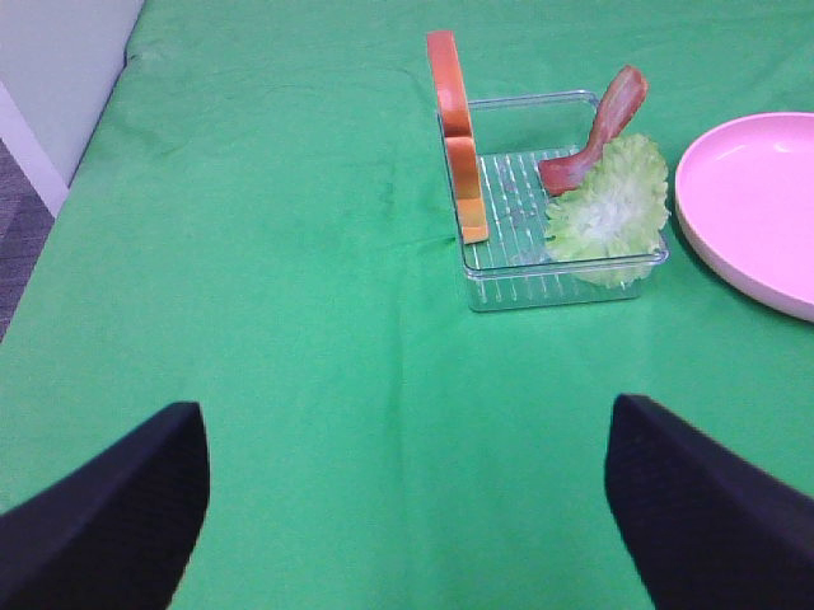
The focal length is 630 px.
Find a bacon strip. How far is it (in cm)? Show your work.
Pixel: (598, 127)
Edges: (546, 189), (644, 77)
Apparent span = sqrt((644 - 546)^2 + (189 - 77)^2) = 149 px
Real span ≈ 11.0 cm
Distance = focal length * real span / apparent span = 630 * 11.0 / 149 = 46.5 cm
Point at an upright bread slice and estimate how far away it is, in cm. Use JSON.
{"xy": [455, 140], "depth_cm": 41.8}
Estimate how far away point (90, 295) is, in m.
0.472
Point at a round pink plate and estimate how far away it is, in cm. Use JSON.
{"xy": [758, 205], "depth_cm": 48.6}
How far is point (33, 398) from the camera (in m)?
0.416
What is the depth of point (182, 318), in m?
0.453
